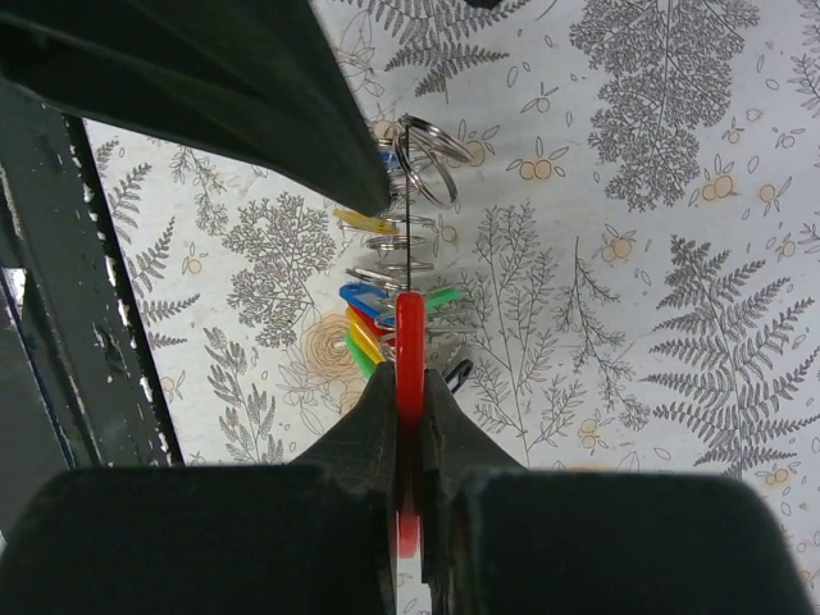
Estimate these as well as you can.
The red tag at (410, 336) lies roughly 4.6 centimeters from the fingertips.
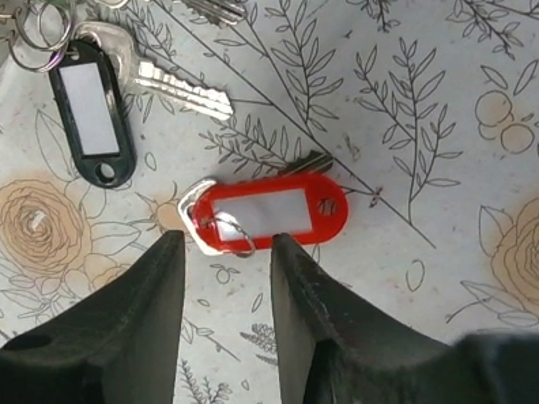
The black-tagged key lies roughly 6.1 centimeters from the fingertips.
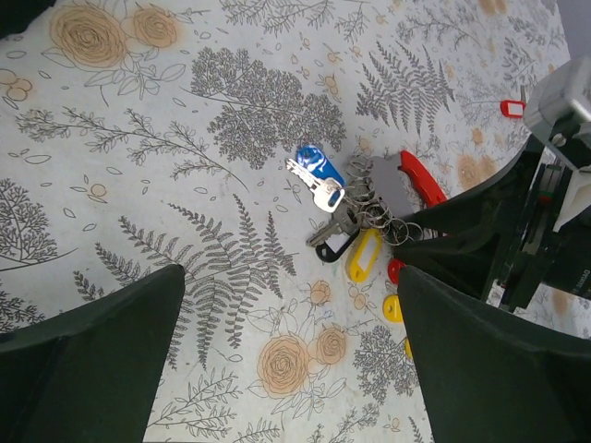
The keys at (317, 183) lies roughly 14.0 centimeters from the fingertips.
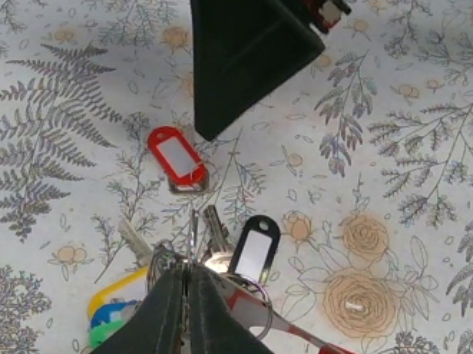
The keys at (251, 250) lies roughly 16.7 centimeters from the fingertips.
